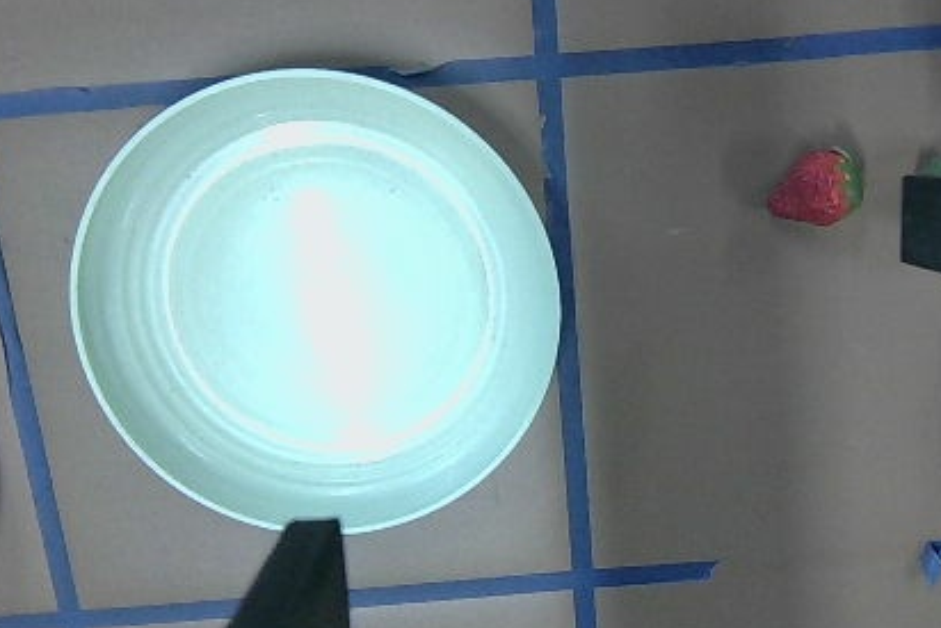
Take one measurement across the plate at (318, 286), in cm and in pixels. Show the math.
True size ≈ 19.7 cm
Edges: (71, 301), (558, 301)
Size in pixels = 558 − 71 = 487 px
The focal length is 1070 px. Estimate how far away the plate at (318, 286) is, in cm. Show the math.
Depth = focal length × true size / size in pixels = 1070 × 19.7 / 487 = 43.3 cm
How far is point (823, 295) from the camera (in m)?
0.468
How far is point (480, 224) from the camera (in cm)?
44.2
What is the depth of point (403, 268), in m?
0.450
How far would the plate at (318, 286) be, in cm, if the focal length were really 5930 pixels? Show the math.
Depth = focal length × true size / size in pixels = 5930 × 19.7 / 487 = 239.9 cm
